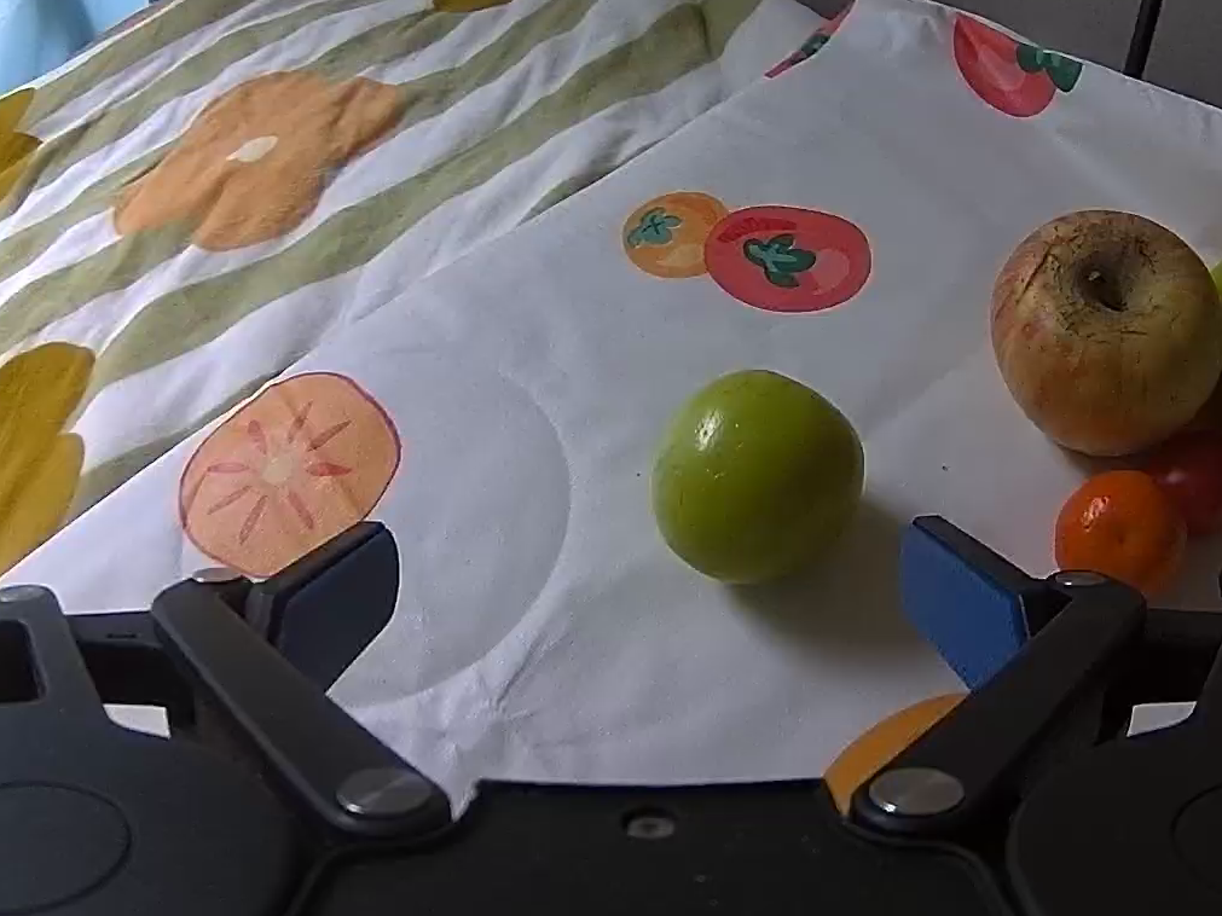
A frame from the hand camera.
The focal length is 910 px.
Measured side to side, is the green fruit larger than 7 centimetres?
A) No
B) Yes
A

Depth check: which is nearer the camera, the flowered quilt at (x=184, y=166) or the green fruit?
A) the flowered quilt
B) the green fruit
B

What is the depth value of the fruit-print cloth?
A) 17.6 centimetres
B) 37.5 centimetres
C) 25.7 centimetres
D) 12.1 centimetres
B

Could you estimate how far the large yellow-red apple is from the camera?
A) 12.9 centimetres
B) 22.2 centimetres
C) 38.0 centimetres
B

